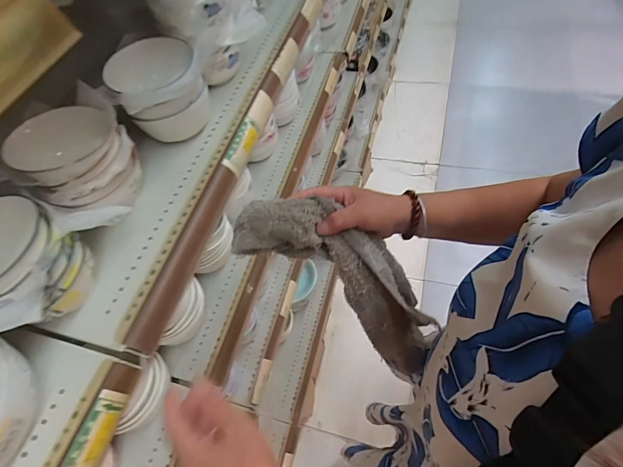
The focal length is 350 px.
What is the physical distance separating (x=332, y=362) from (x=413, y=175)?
0.929 m

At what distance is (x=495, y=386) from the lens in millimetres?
236

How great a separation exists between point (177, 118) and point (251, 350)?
22.73 inches

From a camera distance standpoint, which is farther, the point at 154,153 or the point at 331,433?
the point at 331,433

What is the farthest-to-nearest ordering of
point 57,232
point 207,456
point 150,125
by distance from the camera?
point 150,125, point 57,232, point 207,456

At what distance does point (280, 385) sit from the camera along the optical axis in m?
1.077

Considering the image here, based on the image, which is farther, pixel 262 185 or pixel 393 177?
pixel 393 177

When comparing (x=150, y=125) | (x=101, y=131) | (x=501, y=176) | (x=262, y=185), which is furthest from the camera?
(x=501, y=176)

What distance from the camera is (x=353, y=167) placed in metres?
1.450

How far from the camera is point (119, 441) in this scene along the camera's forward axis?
1.799ft

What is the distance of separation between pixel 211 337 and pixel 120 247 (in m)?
0.265

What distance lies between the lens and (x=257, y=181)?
31.69 inches

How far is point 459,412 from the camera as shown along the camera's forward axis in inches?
10.09

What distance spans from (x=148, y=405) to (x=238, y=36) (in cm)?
62.4

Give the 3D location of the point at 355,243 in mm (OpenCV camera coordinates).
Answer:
(51, 12, 409)

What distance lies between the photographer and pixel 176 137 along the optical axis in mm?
548

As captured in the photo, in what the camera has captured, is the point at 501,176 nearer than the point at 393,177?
No

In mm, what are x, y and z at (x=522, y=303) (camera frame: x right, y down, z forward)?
(140, 46, 235)

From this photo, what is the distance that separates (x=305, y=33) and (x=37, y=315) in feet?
2.491

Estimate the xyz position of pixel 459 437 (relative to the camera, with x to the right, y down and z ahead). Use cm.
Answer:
(10.4, 14.3, 24.9)

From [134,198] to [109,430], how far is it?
0.921ft

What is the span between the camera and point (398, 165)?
1.674m

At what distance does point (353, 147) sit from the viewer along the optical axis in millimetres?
1627
